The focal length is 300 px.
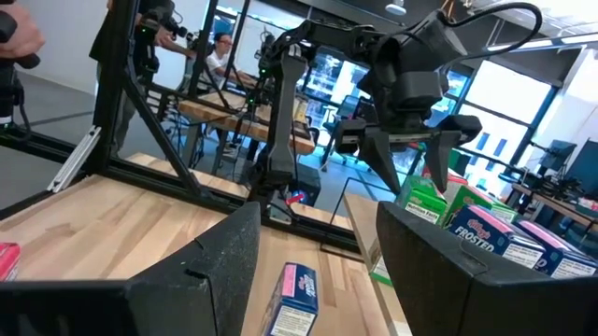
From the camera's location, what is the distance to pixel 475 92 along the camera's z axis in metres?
4.318

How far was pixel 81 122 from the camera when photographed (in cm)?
285.5

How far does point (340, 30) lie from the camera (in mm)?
531

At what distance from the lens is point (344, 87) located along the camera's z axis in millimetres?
3806

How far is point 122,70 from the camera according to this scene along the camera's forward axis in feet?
1.970

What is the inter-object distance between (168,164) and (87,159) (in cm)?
19.9

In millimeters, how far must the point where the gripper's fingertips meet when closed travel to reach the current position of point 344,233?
671

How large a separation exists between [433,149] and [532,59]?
517.2 cm

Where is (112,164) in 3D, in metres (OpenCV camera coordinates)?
(-0.418, 0.000, 0.682)

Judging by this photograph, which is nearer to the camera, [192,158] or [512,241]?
[512,241]

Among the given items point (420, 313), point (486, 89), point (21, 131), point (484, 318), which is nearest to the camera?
point (484, 318)

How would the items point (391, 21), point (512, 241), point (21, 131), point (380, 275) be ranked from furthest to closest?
1. point (391, 21)
2. point (21, 131)
3. point (380, 275)
4. point (512, 241)

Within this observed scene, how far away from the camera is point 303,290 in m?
0.337

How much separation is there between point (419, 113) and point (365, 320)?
13.86 inches

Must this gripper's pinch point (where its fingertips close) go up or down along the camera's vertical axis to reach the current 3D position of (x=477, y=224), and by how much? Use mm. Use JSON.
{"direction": "down", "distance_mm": 44}

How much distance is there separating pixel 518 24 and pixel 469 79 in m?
0.935

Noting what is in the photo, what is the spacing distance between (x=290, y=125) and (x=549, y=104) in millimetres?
5186

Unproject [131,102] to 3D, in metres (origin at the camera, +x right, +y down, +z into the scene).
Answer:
(-0.362, -0.137, 0.658)

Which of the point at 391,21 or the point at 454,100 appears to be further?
the point at 454,100

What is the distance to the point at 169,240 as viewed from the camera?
0.536 m

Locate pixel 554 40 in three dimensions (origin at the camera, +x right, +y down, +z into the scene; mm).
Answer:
(3288, -1586, 3829)

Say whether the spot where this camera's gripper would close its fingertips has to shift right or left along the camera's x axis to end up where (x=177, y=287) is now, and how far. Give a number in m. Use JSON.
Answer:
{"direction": "left", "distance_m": 0.029}

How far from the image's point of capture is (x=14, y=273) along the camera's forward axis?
0.934ft

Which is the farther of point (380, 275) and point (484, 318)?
point (380, 275)

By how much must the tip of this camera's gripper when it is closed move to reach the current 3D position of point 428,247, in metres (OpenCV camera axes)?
(0.021, 0.002, -0.036)

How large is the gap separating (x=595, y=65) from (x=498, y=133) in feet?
4.465

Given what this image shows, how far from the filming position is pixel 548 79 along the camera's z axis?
4261 millimetres
